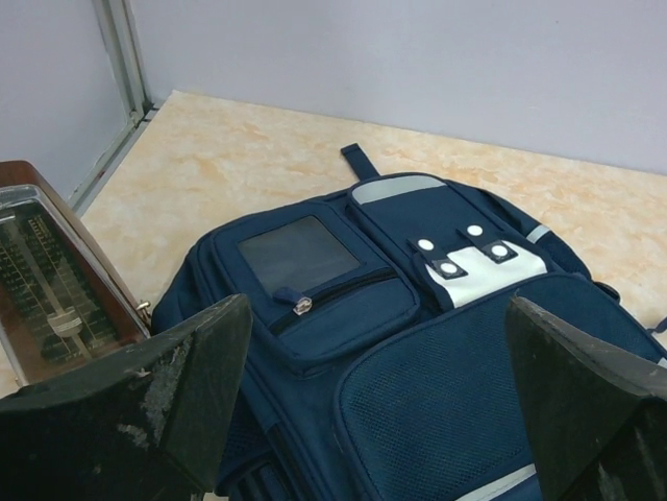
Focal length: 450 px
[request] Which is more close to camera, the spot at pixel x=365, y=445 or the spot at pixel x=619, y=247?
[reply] the spot at pixel x=365, y=445
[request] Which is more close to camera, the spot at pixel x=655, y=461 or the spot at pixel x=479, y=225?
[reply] the spot at pixel x=655, y=461
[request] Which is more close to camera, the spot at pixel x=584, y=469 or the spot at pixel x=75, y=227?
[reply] the spot at pixel x=584, y=469
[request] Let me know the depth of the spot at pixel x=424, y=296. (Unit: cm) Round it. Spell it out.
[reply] thirty-four centimetres
